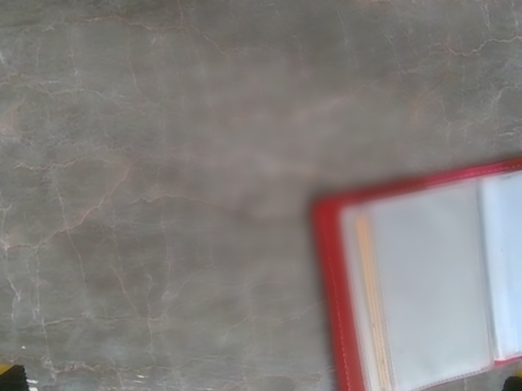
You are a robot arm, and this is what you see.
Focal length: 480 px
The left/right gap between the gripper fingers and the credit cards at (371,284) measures 5cm to the right.
